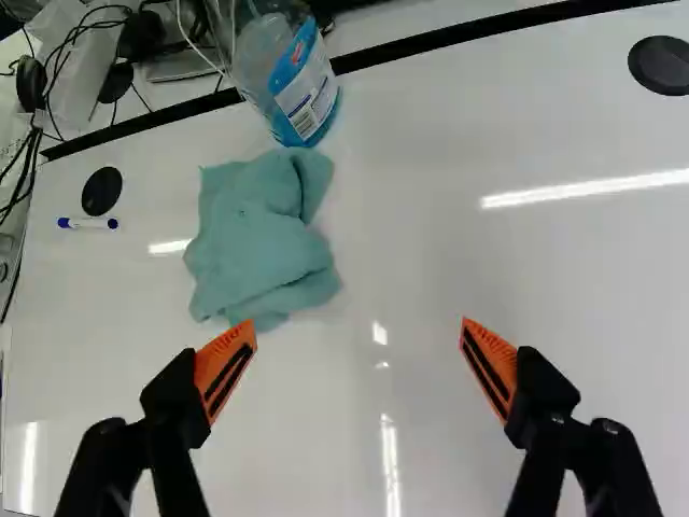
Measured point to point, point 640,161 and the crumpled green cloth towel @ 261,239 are 0.435 m apart.
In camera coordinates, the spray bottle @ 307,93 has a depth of 0.294 m.
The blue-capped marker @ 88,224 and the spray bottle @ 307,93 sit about 0.413 m from each other.
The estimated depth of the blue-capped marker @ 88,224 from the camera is 0.406 m.
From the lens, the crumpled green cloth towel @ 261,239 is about 0.288 m away.
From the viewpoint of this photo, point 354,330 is 0.306 m away.
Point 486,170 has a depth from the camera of 0.310 m.
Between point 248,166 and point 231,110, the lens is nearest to point 248,166.
